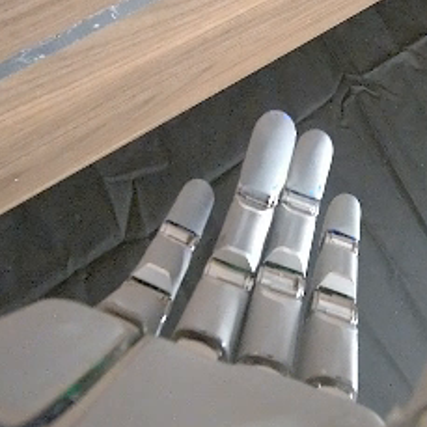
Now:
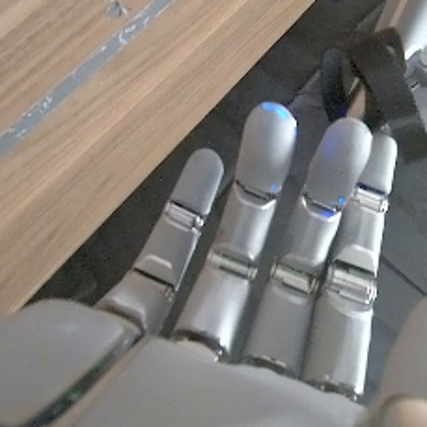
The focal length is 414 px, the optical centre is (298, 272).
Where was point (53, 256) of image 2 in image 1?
[141, 123]
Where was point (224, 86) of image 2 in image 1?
[338, 17]
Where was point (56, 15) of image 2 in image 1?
out of view
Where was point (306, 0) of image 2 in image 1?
out of view
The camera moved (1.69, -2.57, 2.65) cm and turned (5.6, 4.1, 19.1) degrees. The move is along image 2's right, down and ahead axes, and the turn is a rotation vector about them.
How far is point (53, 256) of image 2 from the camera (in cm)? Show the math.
Match in image 1: (141, 123)
Lens distortion: small, but non-square pixels can throw off triangulation
Estimated depth ≈ 48.1 cm
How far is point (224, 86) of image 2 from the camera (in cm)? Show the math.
Match in image 1: (338, 17)
Lens distortion: small, but non-square pixels can throw off triangulation
Estimated depth ≈ 60.6 cm
